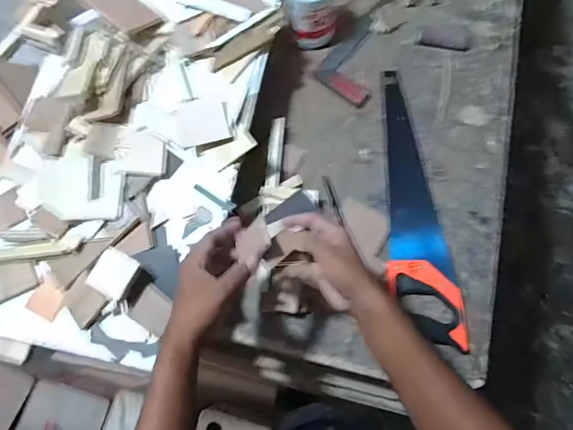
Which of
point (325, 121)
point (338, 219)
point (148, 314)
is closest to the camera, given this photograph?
point (148, 314)

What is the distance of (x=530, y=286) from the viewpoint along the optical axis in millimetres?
1392

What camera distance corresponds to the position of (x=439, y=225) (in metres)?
0.703

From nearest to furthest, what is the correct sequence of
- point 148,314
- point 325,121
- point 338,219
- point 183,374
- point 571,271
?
point 183,374
point 148,314
point 338,219
point 325,121
point 571,271

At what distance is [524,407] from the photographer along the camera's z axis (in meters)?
1.346

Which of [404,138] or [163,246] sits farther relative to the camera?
[404,138]

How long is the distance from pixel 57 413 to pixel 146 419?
0.905 m

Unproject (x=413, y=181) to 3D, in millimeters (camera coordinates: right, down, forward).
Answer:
(230, -61, 731)

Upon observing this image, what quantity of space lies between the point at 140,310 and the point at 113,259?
0.084 m

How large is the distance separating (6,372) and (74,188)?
84.6cm

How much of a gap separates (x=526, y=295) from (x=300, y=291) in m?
1.100

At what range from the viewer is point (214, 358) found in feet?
3.942

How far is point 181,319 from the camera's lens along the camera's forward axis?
456mm

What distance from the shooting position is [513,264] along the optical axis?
1.408 m

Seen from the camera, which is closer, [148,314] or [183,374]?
[183,374]

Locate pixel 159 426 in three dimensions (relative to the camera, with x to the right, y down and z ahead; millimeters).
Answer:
(-129, 213, 407)

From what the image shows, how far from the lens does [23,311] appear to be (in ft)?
2.010

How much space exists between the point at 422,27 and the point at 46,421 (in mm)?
1352

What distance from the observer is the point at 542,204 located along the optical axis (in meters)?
1.389

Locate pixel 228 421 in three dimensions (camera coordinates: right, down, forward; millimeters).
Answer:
(-164, 582, 1136)

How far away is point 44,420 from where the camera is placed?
1.098m

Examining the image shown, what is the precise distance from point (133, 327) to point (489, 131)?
69.3cm
